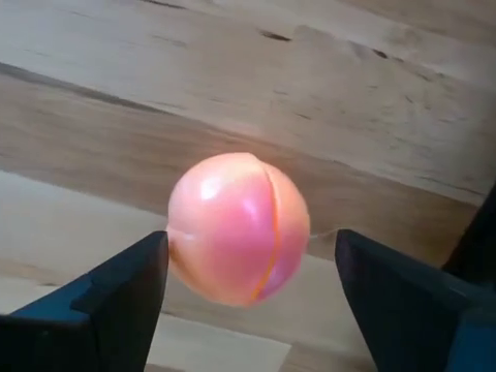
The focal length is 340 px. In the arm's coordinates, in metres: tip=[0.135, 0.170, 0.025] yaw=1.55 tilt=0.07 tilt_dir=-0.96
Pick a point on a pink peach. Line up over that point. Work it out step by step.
Pink peach: at (239, 227)
Spot straight below the gripper: (256, 244)
Error right in the image ≈ -0.006 m
Error up in the image ≈ 0.007 m
Image right, in the arm's axes = (cos(yaw), sin(yaw)) = (cos(1.55), sin(1.55)) = (0.021, 1.000)
Image up, in the arm's axes = (-sin(yaw), cos(yaw)) = (-1.000, 0.021)
Move = error right × image right + error up × image up = -0.006 × (0.021, 1.000) + 0.007 × (-1.000, 0.021) = (-0.007, -0.006) m
Goal = tip + move = (0.135, 0.170) + (-0.007, -0.006) = (0.128, 0.164) m
Length of the move = √((-0.007)² + (-0.006)²) = 0.009 m
Lined up before moving (within 0.02 m)? 0.009 < 0.02, so yes
